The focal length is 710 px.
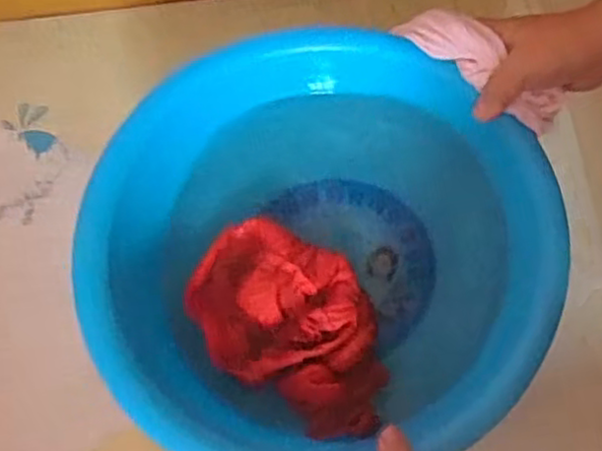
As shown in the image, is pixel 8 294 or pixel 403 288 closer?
pixel 403 288

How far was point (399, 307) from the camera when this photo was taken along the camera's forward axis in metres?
0.571

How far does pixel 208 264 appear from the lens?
56.4 cm

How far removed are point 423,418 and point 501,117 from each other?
22.8 centimetres

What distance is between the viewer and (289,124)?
58.7cm

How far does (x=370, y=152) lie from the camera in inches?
23.34

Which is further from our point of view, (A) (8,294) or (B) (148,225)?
(A) (8,294)

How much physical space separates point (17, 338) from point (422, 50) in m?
0.411

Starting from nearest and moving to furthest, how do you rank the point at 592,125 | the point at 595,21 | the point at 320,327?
the point at 595,21 < the point at 320,327 < the point at 592,125

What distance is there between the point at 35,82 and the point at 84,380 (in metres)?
0.286

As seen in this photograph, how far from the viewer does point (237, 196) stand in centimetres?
58.4

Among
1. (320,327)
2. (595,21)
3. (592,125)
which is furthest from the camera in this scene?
(592,125)

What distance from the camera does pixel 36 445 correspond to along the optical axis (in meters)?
0.617

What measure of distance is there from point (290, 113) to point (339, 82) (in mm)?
48

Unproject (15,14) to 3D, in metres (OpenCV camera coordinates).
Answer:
(-0.267, -0.203, 0.730)

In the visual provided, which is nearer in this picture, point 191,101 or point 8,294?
point 191,101

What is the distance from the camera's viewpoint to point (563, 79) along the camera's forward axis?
0.482m

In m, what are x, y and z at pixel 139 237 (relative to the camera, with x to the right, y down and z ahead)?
(-0.113, 0.008, 0.543)

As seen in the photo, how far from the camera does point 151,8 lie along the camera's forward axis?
734mm

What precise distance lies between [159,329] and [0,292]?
20.4 centimetres

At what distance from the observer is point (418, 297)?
0.572m

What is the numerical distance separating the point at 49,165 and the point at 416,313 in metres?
0.367

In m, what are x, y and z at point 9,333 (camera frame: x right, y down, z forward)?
(-0.237, 0.088, 0.654)
